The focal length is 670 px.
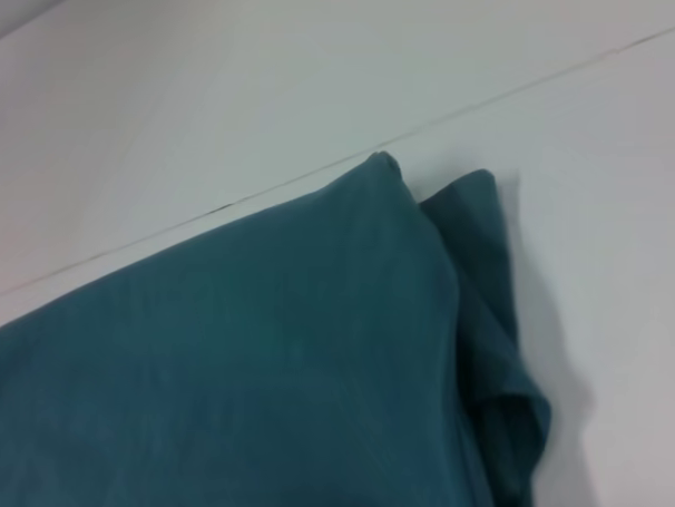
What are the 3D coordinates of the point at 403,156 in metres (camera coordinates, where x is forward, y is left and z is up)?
(0.369, -0.036, 0.053)

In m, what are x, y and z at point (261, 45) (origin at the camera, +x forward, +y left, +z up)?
(0.551, 0.062, 0.169)

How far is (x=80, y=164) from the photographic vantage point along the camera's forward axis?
582 millimetres

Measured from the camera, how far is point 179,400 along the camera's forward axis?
333 millimetres

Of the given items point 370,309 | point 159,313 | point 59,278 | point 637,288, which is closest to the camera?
point 637,288

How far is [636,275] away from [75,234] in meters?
0.40

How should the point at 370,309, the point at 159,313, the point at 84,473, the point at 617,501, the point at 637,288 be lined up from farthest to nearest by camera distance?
1. the point at 159,313
2. the point at 84,473
3. the point at 370,309
4. the point at 637,288
5. the point at 617,501

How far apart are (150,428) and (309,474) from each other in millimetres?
103

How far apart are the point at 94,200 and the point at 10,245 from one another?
0.282ft

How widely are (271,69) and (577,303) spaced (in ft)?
1.09

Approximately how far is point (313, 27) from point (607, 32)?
0.24 metres

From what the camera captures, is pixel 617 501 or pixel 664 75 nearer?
pixel 617 501

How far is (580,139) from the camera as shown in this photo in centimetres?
31.1

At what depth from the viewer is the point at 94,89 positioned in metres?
0.68

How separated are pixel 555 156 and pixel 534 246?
0.170ft

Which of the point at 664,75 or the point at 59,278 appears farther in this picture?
the point at 59,278

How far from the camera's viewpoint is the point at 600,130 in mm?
308

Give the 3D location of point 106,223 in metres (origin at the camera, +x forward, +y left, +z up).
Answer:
(0.493, 0.168, 0.022)

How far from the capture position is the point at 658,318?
0.24m

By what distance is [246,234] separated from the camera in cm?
37.5

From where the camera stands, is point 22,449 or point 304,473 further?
point 22,449

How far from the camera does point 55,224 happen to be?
1.752 feet

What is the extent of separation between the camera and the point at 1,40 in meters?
1.00
